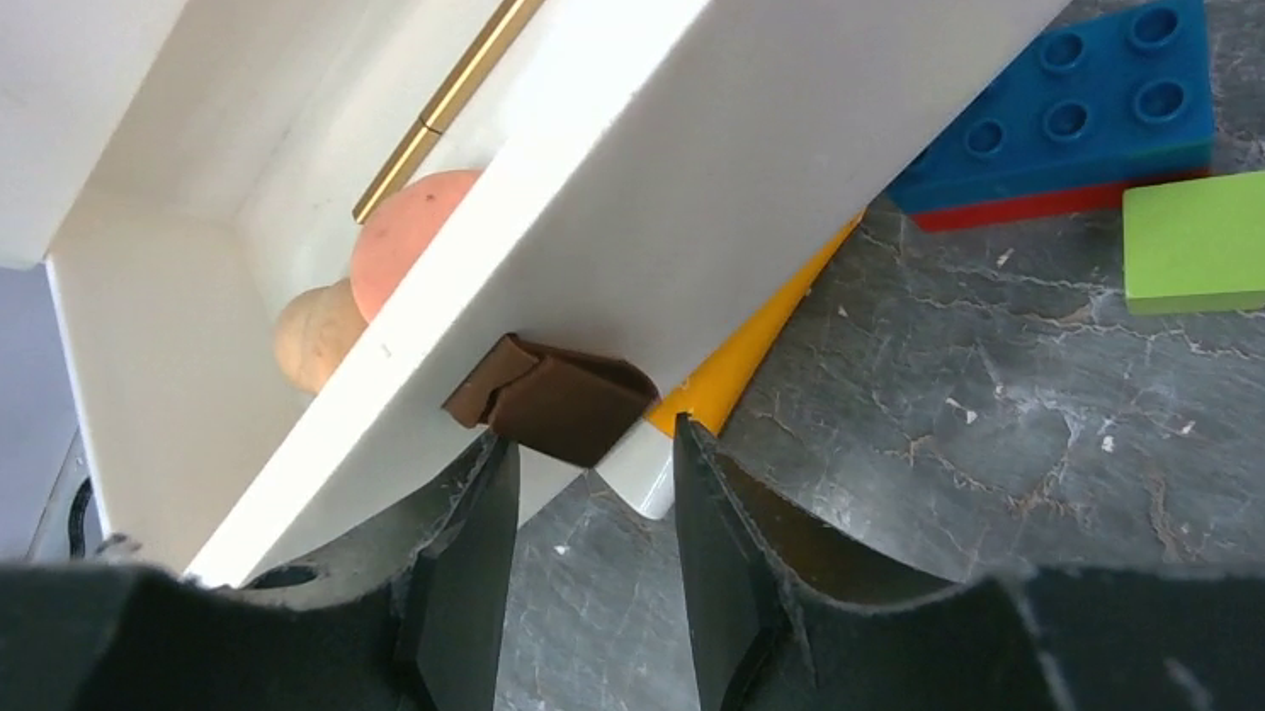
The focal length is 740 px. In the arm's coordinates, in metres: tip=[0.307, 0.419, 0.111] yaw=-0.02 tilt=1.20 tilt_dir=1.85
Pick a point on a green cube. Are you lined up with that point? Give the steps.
Green cube: pixel (1197, 221)
Where the gripper would land if lowered straight down: (593, 435)
Offset right in the picture ≈ 0.104 m
Offset up in the picture ≈ 0.044 m
Picture right, in the arm's axes = (cos(yaw), sin(yaw)) = (cos(-0.02), sin(-0.02)) = (1.000, -0.020)
Picture up, in the arm's axes = (-sin(yaw), cos(yaw)) = (0.020, 1.000)
Move = offset right × picture right + offset up × picture up = 0.104 × (1.000, -0.020) + 0.044 × (0.020, 1.000) = (0.105, 0.042) m
Target = tip + move = (0.307, 0.419) + (0.105, 0.042) = (0.412, 0.461) m
Distance to move = √(0.105² + 0.042²) = 0.113 m
Lined up (within 0.02 m)? 0.113 ≥ 0.02, so no
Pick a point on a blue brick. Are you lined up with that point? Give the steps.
Blue brick: pixel (1094, 116)
Where the gripper would land if lowered straight down: (593, 435)
Offset right in the picture ≈ 0.090 m
Offset up in the picture ≈ 0.068 m
Picture right, in the arm's axes = (cos(yaw), sin(yaw)) = (cos(-0.02), sin(-0.02)) = (1.000, -0.020)
Picture up, in the arm's axes = (-sin(yaw), cos(yaw)) = (0.020, 1.000)
Move = offset right × picture right + offset up × picture up = 0.090 × (1.000, -0.020) + 0.068 × (0.020, 1.000) = (0.091, 0.066) m
Target = tip + move = (0.307, 0.419) + (0.091, 0.066) = (0.398, 0.485) m
Distance to move = √(0.091² + 0.066²) = 0.112 m
Lined up (within 0.02 m)? 0.112 ≥ 0.02, so no
